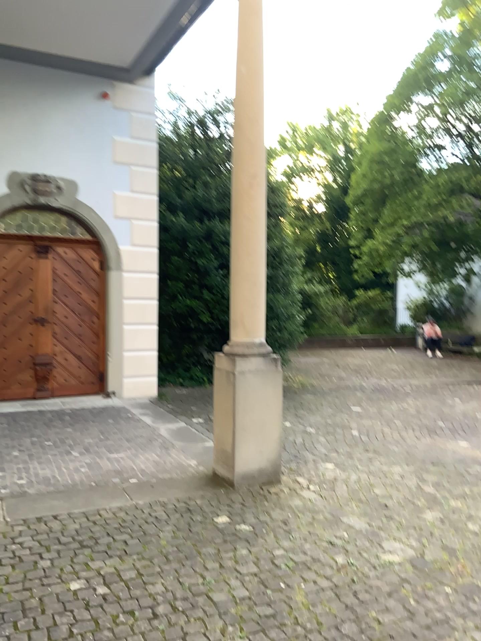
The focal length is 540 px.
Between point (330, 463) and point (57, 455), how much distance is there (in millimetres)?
2202

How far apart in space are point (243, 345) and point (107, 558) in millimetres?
1862

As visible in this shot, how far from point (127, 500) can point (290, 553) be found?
1210 millimetres

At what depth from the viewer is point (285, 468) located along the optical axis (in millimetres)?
4152

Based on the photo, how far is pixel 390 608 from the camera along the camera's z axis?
2.31 meters

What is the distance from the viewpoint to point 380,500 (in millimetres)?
3502

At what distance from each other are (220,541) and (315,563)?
0.54 metres

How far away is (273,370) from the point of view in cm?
430

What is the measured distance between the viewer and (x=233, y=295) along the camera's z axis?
4.11 metres

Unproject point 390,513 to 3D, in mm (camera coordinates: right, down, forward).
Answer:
(934, 1234, 3305)

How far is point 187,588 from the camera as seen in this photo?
2436 mm

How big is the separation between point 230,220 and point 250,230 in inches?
6.7

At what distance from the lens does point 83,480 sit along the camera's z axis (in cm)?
379

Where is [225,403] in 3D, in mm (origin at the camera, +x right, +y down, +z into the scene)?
(-106, 681, 4062)

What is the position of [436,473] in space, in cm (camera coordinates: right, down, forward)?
(148, 120, 402)

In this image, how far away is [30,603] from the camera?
2.31 metres

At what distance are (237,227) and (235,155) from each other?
55cm

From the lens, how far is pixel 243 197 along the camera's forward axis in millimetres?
4062
